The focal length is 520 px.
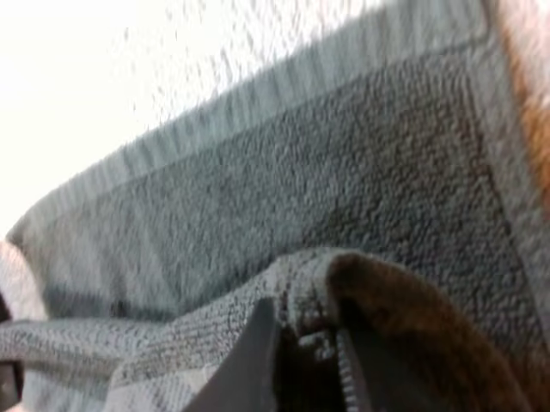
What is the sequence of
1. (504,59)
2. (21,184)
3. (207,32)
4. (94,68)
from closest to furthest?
(504,59)
(207,32)
(94,68)
(21,184)

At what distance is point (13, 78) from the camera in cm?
26.1

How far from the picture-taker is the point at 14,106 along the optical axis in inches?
10.57

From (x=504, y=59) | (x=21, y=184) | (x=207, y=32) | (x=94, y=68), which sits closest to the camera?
(x=504, y=59)

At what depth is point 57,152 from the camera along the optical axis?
0.255 metres

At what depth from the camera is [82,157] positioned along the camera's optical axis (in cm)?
24.2

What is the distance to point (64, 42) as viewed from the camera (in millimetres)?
225

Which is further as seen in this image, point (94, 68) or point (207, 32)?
point (94, 68)

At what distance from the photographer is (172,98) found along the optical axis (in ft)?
0.641

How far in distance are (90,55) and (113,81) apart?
0.017 meters

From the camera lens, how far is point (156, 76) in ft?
0.644

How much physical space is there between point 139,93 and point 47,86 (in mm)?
67

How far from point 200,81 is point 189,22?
0.064ft

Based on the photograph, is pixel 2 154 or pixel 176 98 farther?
pixel 2 154

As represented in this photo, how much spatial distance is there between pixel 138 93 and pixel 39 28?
0.069 metres

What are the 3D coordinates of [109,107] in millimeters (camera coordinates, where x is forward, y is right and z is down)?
(219, -72, -44)

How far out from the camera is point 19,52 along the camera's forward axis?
250 millimetres

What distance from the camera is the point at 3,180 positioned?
0.983ft

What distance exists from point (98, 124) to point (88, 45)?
0.032 meters

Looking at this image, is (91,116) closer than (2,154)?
Yes

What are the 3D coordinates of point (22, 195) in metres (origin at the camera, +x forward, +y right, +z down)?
(0.288, -0.141, -0.010)

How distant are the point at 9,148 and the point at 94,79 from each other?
97 millimetres

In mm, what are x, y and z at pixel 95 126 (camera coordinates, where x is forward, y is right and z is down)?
(229, -81, -38)
